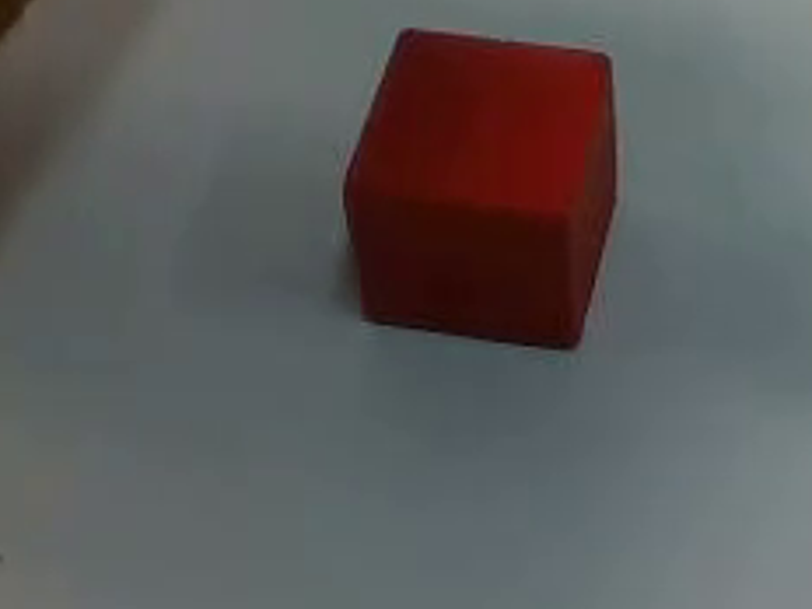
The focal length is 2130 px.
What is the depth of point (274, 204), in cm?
50.9
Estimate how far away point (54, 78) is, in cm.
53.6
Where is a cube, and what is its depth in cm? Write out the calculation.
Location: (488, 190)
Edges: (459, 334), (501, 43)
Apparent span = √((501 − 459)² + (334 − 43)²) = 294 px
True span ≈ 6.6 cm
Distance = focal length × true span ÷ apparent span = 2130 × 6.6 ÷ 294 = 47.8 cm
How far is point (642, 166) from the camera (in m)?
0.518
